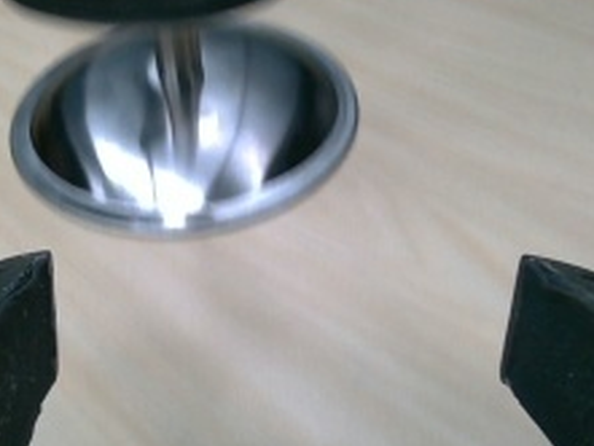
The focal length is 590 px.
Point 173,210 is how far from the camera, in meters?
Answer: Roughly 0.210 meters
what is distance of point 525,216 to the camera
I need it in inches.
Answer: Roughly 8.7 inches
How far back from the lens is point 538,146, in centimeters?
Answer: Roughly 24.7 centimeters
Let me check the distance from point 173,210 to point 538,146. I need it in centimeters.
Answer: Roughly 14.7 centimeters
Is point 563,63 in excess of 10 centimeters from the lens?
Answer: Yes
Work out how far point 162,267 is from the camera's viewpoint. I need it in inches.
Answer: Roughly 7.8 inches
